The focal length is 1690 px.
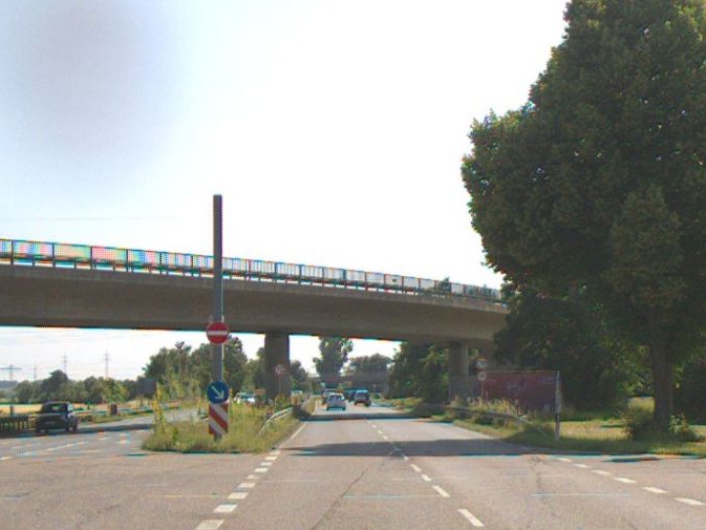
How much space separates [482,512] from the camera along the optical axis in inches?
868

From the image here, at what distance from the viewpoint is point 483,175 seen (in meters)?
55.8

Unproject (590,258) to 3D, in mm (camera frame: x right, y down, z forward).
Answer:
(7889, -181, 56243)

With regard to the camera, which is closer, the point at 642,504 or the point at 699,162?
the point at 642,504

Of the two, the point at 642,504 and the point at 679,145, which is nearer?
the point at 642,504

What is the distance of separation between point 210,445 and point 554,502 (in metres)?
20.9

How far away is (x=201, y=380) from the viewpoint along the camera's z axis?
4456cm

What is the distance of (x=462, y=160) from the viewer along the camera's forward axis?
55906 millimetres

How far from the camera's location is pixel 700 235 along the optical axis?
53185 millimetres

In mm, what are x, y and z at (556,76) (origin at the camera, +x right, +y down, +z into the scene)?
(6604, -5805, 55301)

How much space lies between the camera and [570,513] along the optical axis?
21939 millimetres

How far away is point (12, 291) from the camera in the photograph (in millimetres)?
76875

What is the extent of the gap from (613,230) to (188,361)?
47.9 feet

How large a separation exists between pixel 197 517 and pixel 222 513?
847mm

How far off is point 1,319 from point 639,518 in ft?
195

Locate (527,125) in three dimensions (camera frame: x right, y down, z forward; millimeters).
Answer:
(5572, -4227, 54351)

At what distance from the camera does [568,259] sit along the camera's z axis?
58036 millimetres

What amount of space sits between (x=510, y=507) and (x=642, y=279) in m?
30.1

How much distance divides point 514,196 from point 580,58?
4.71 m

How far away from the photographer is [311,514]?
21874 mm
